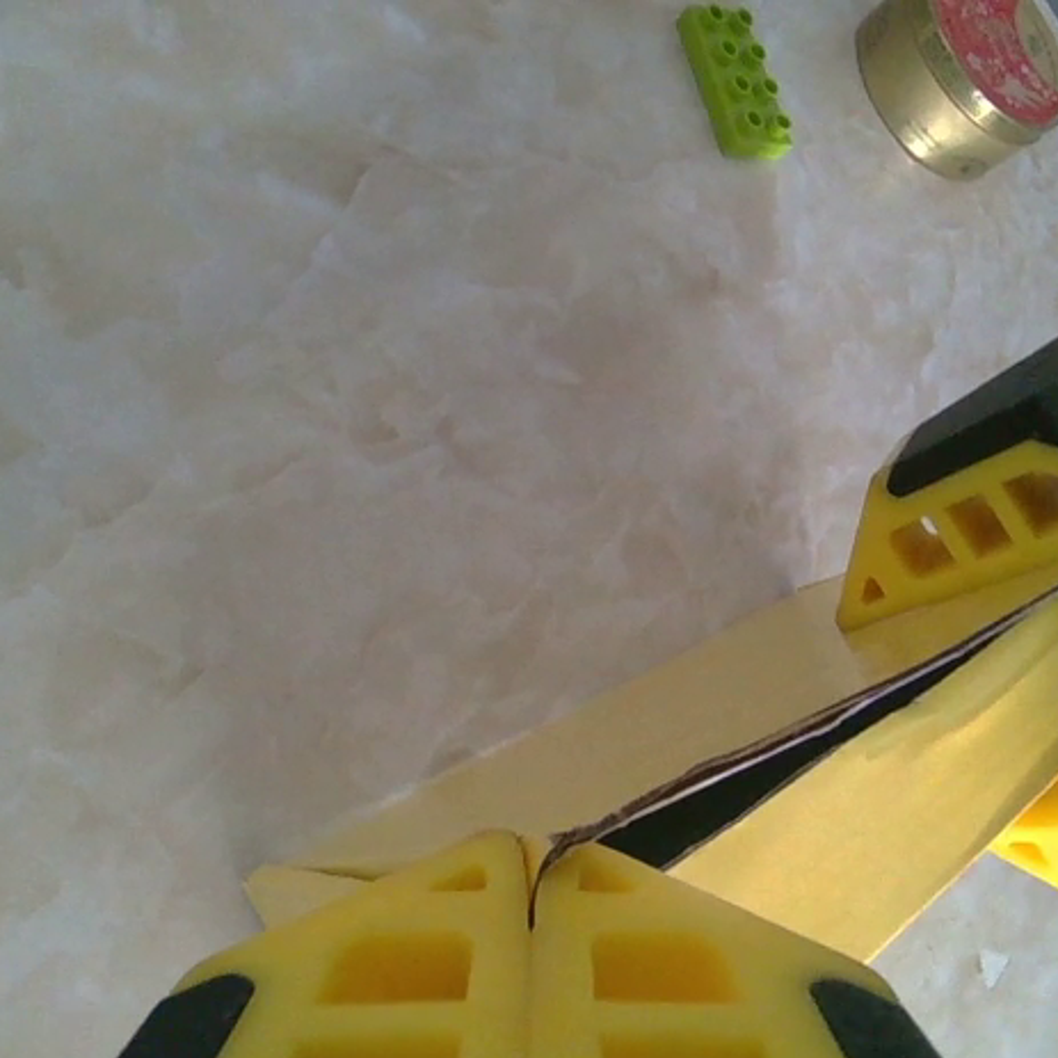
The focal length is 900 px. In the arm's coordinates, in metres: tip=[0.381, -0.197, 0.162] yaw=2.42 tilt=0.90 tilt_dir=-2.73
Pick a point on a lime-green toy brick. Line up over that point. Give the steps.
Lime-green toy brick: at (750, 124)
Going straight down, the gripper lands at: (242, 874)
Offset right in the picture ≈ 0.159 m
Offset up in the picture ≈ 0.277 m
Picture right, in the arm's axes = (cos(yaw), sin(yaw)) = (cos(2.42), sin(2.42)) = (-0.751, 0.661)
Picture up, in the arm's axes = (-sin(yaw), cos(yaw)) = (-0.661, -0.751)
Move = offset right × picture right + offset up × picture up = 0.159 × (-0.751, 0.661) + 0.277 × (-0.661, -0.751) = (-0.303, -0.103) m
New position = tip + move = (0.381, -0.197) + (-0.303, -0.103) = (0.078, -0.300) m
Length of the move = √((-0.303)² + (-0.103)²) = 0.320 m
Lined up to begin with (within 0.02 m)? 0.320 ≥ 0.02, so no
